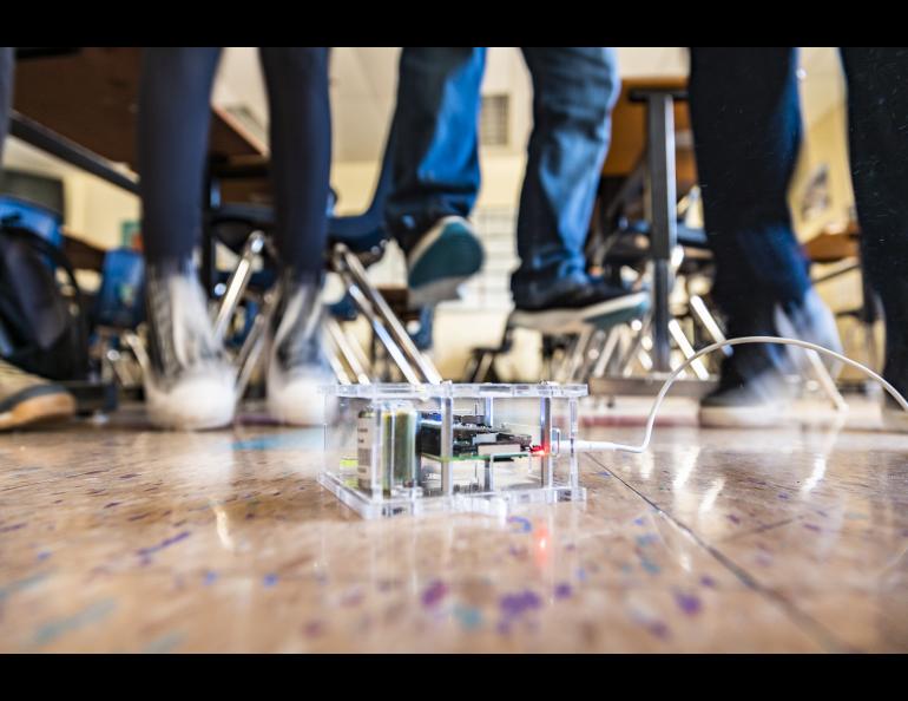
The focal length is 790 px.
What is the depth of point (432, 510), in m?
0.329
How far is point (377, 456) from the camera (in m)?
0.331
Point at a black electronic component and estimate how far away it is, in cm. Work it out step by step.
Location: (469, 438)
Edge pixels: (418, 433), (531, 444)
Size in pixels = √((531 - 418)² + (444 - 433)²) = 114 px
Real size ≈ 5.0 cm
Distance = focal length × real size / size in pixels = 790 × 5.0 / 114 = 34.6 cm
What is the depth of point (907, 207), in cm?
44.8
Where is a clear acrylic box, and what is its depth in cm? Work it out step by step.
Location: (451, 446)
Edge pixels: (326, 449), (571, 444)
Size in pixels = √((571 - 326)² + (449 - 444)²) = 245 px
Real size ≈ 10.9 cm
Distance = focal length × real size / size in pixels = 790 × 10.9 / 245 = 35.1 cm
